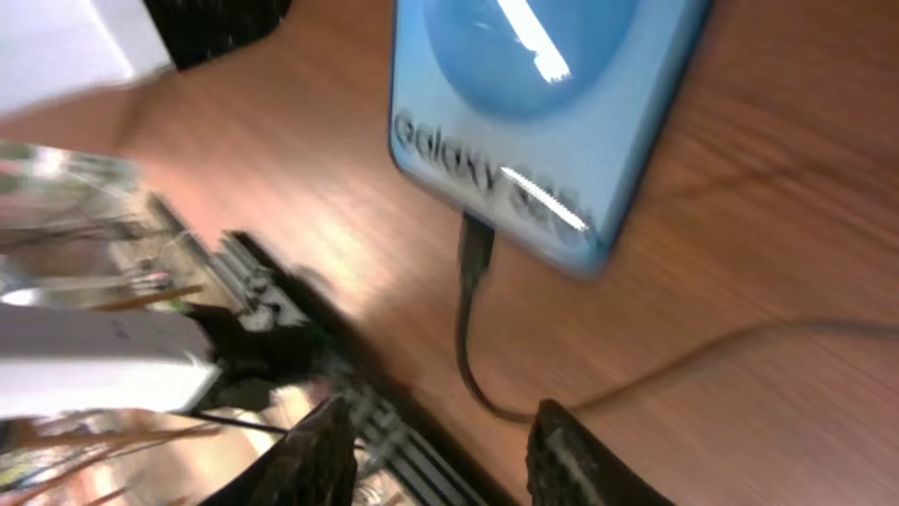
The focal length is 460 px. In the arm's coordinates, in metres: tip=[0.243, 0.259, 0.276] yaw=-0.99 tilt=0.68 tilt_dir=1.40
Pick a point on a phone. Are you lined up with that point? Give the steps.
Phone: at (535, 82)
Spot straight below the gripper: (640, 304)
Offset right in the image: about 0.014 m (as if seen from straight overhead; perspective puts the point's pixel left of the landing spot)
Offset up in the image: about 0.072 m
Image right, in the arm's axes = (cos(yaw), sin(yaw)) = (cos(-0.99), sin(-0.99)) = (0.549, -0.836)
Image up, in the arm's axes = (-sin(yaw), cos(yaw)) = (0.836, 0.549)
Move = offset right * image right + offset up * image up = 0.014 * (0.549, -0.836) + 0.072 * (0.836, 0.549) = (0.068, 0.028) m
Target = tip + move = (0.243, 0.259) + (0.068, 0.028) = (0.311, 0.287) m
Length of the move = sqrt(0.068^2 + 0.028^2) = 0.074 m
Lined up (within 0.02 m)? 0.074 >= 0.02, so no
